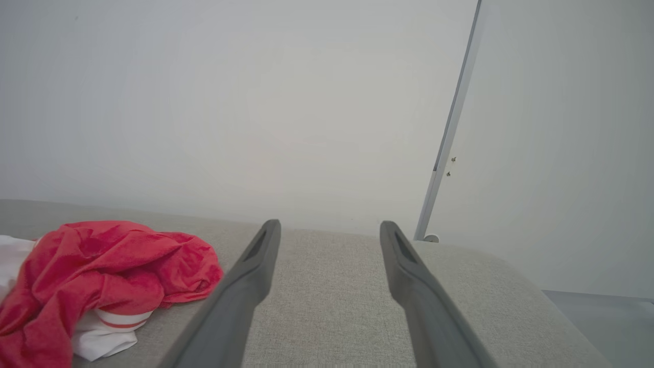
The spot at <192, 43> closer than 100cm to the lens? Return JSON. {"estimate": true}
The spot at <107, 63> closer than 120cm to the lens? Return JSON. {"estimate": true}
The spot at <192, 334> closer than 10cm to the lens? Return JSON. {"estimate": true}
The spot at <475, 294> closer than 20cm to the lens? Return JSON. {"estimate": false}
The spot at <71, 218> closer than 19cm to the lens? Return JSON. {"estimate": false}
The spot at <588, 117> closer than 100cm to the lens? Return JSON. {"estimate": true}
